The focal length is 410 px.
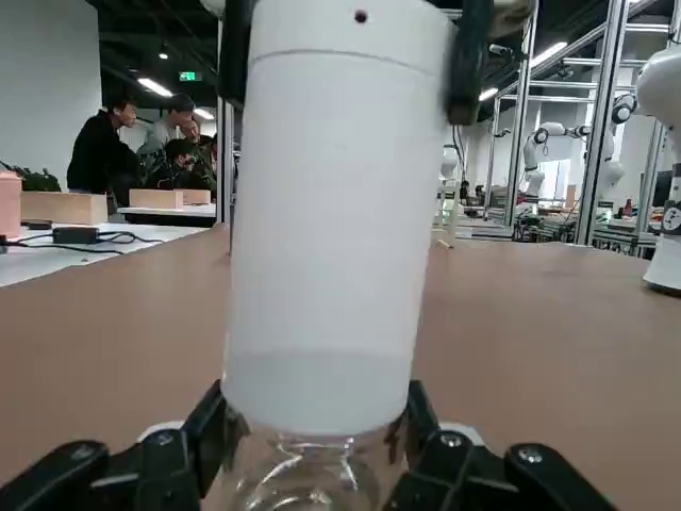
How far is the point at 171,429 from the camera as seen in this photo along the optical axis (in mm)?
108

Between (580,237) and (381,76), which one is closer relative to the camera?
(381,76)

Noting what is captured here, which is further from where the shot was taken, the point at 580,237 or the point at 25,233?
the point at 580,237

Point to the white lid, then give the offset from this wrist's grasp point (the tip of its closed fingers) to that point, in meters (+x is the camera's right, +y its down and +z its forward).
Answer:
(331, 213), offset (0.005, -0.063, -0.050)

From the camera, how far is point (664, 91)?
639 millimetres

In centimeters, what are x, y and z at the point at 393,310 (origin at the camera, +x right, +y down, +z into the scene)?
(1.4, 1.4, 11.5)

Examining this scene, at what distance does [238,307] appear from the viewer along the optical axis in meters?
0.118

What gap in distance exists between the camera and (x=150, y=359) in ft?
1.078

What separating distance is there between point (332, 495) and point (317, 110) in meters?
0.107

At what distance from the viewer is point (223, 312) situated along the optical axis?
1.505ft

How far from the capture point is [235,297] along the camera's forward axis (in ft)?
0.394

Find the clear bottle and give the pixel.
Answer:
(306, 485)

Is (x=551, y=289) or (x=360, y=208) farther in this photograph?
(x=551, y=289)

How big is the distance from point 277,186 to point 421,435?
0.250 feet

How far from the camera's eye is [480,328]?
17.60 inches

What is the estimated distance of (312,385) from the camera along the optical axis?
11.2cm

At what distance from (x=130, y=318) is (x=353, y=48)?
0.406m

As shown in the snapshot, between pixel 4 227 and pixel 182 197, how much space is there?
141.0 centimetres

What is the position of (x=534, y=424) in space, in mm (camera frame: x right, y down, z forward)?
(122, 103, 260)
